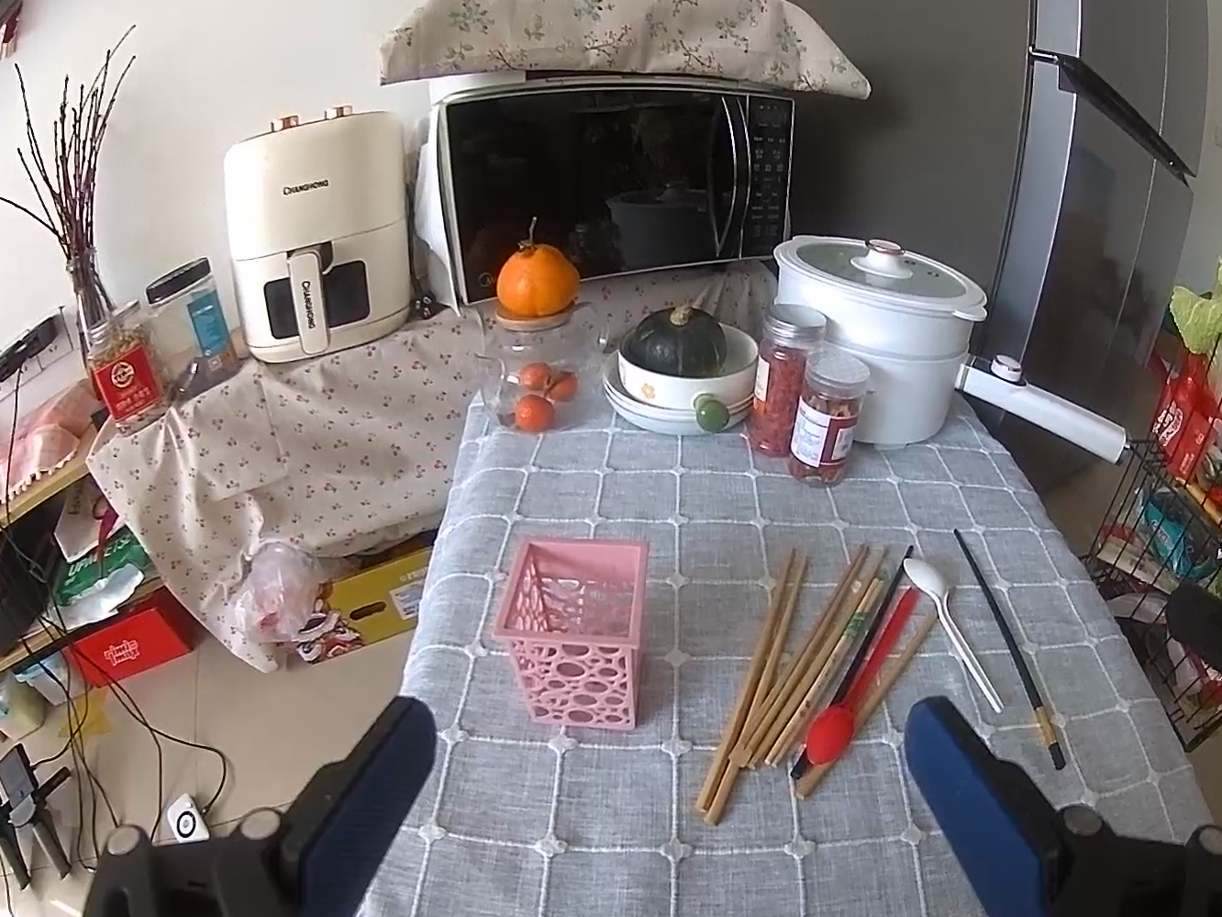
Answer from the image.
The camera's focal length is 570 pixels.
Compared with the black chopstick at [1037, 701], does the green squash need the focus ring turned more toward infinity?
yes
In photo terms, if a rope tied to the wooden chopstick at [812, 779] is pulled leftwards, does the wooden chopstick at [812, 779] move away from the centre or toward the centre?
toward the centre
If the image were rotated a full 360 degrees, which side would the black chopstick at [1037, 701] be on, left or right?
right
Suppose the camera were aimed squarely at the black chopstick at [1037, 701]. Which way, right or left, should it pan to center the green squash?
left
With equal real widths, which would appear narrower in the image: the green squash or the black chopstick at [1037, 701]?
the green squash
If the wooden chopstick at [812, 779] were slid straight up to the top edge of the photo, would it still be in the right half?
yes
